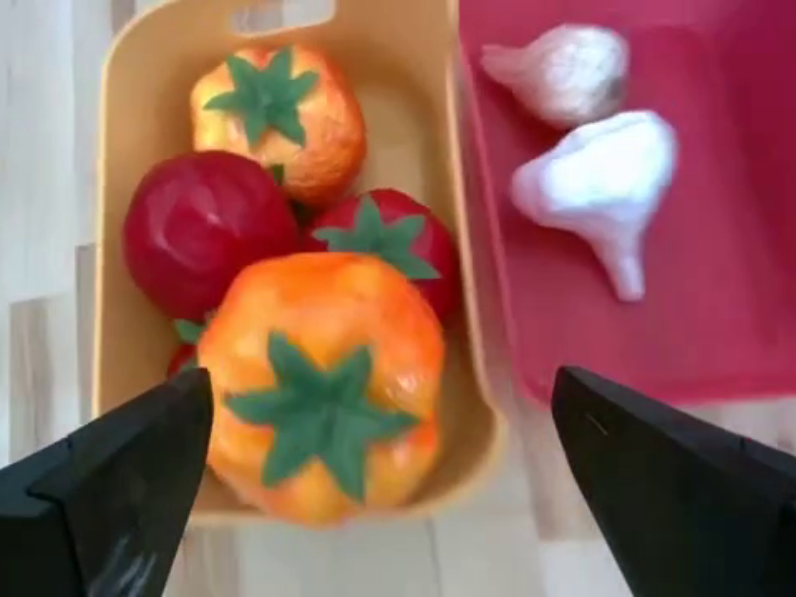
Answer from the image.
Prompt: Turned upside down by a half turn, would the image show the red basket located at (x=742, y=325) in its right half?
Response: no

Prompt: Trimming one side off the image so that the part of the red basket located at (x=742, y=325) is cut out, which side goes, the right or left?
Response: right

